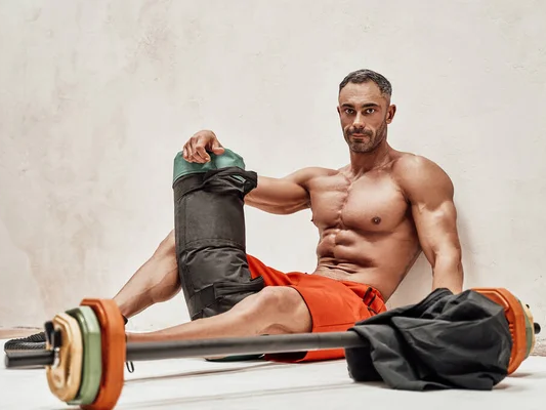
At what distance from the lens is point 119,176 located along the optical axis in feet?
14.9

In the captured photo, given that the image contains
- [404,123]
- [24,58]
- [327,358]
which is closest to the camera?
[327,358]

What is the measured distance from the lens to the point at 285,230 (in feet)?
12.5

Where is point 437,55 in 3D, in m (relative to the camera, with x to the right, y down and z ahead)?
(0.72, -0.65, 3.23)

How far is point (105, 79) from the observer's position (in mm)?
4633

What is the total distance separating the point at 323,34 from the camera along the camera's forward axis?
3647mm

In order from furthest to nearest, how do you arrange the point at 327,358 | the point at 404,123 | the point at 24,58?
the point at 24,58 > the point at 404,123 > the point at 327,358

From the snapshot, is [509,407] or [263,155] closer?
[509,407]

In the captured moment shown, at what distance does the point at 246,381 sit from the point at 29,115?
11.2 feet

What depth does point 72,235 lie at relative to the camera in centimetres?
480

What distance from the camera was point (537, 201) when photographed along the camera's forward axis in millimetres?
2901

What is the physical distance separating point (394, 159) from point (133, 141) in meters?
1.91

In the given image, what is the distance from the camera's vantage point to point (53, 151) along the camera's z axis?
490 centimetres

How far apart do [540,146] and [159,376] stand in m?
1.70

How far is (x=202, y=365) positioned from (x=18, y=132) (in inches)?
118

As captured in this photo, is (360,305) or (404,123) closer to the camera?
(360,305)

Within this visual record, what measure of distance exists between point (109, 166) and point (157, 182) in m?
0.42

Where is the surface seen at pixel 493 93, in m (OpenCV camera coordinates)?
(0.91, -0.46, 3.05)

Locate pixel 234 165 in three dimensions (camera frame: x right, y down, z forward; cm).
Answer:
(-15, -16, 296)

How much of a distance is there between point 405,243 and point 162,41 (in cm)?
208

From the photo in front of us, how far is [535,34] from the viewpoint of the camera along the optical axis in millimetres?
2944

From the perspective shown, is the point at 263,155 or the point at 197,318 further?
the point at 263,155

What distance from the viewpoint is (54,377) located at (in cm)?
162
